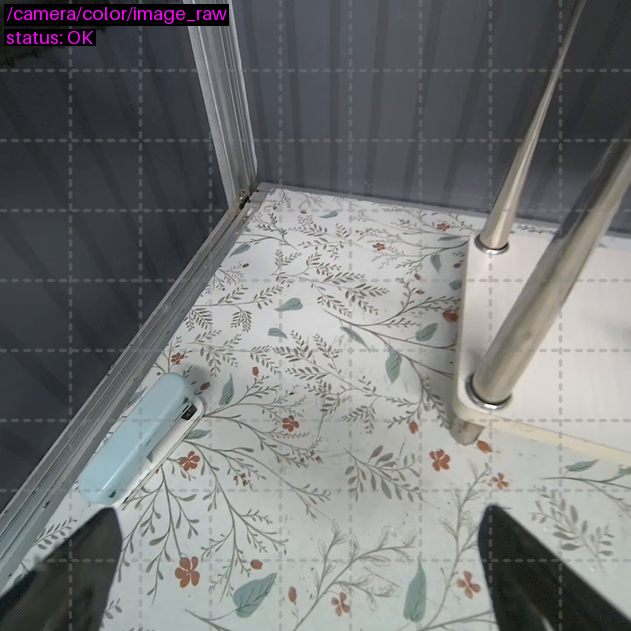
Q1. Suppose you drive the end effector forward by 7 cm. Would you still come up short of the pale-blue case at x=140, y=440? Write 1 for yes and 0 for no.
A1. 1

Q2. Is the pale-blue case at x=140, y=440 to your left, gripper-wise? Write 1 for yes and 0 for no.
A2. 1

